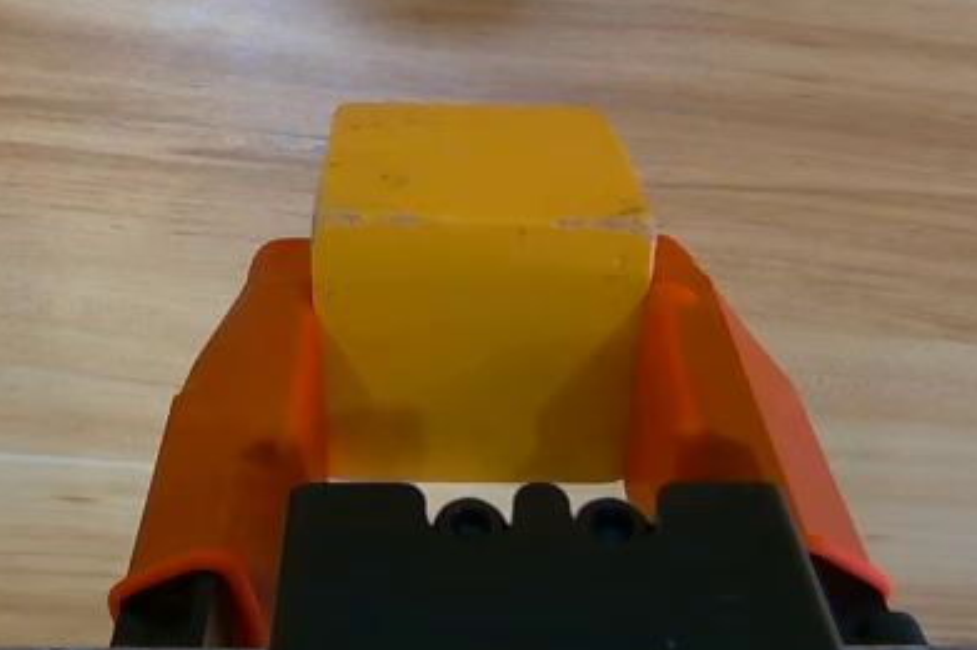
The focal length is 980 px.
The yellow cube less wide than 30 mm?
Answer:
No
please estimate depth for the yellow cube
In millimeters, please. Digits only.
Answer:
120
